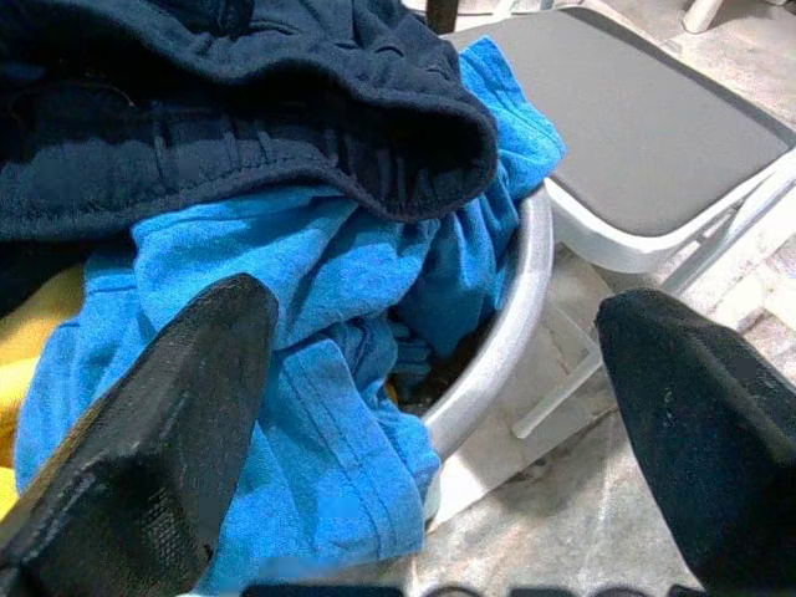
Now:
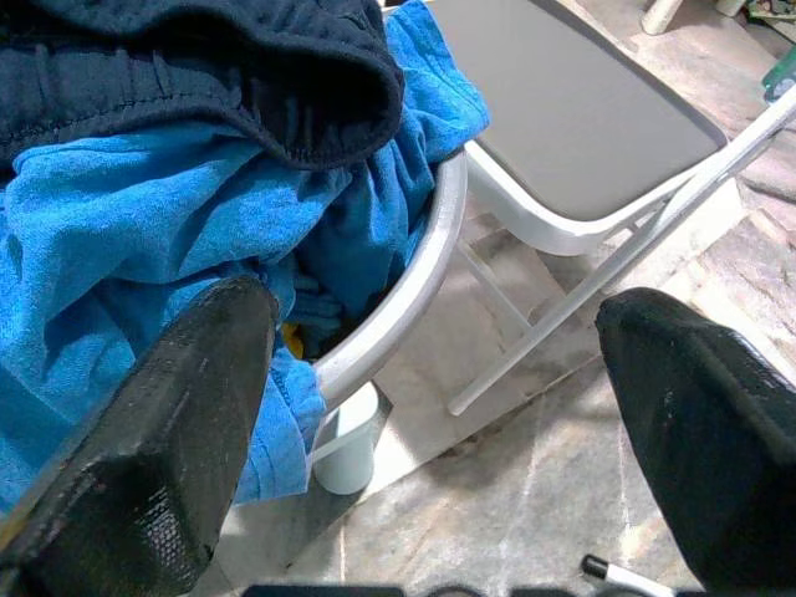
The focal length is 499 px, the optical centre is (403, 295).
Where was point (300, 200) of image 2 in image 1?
[399, 255]
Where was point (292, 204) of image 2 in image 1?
[393, 260]
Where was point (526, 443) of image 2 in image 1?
[598, 465]
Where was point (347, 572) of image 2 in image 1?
out of view
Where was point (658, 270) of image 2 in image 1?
[724, 277]
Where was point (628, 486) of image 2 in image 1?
hidden
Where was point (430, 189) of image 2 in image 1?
[515, 227]
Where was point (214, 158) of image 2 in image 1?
[317, 220]
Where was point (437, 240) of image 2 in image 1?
[529, 279]
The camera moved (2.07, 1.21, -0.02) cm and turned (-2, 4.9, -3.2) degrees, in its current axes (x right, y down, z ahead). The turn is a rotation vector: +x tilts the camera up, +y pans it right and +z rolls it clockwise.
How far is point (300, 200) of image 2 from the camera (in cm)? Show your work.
Match in image 1: (399, 255)
Lens distortion: small
With the camera's turn undone = (399, 255) rotated by (2, -4.9, 3.2) degrees = (359, 236)
Parallax in x = 359 - 300 = 59 px
Pixels from centre = 359 - 403 = -44 px
Depth = (focal length × move right - pixels from centre × move ahead) / parallax = (499 × 2.07 - (-44) × (-0.02)) / 59 = (1032.93 - 0.88) / 59 = 1032.05 / 59 = 17.5 cm
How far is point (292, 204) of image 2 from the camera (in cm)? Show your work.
Match in image 1: (393, 260)
Lens distortion: small
With the camera's turn undone = (393, 260) rotated by (2, -4.9, 3.2) degrees = (353, 241)
Parallax in x = 353 - 292 = 61 px
Pixels from centre = 353 - 403 = -50 px
Depth = (focal length × move right - pixels from centre × move ahead) / parallax = (499 × 2.07 - (-50) × (-0.02)) / 61 = (1032.93 - 1) / 61 = 1031.93 / 61 = 16.9 cm
